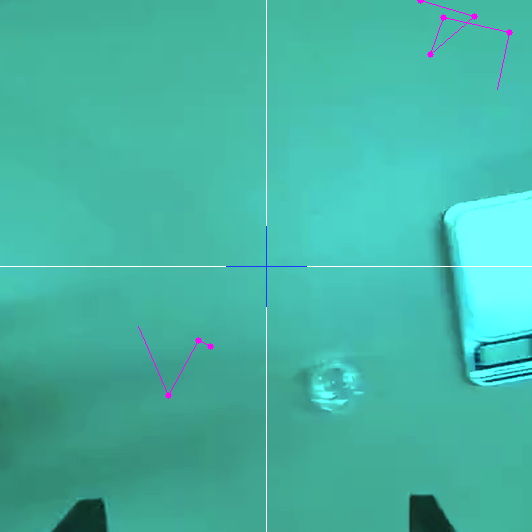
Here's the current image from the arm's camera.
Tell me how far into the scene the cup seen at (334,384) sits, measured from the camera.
58.4 centimetres
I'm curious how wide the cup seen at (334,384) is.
6.2 centimetres
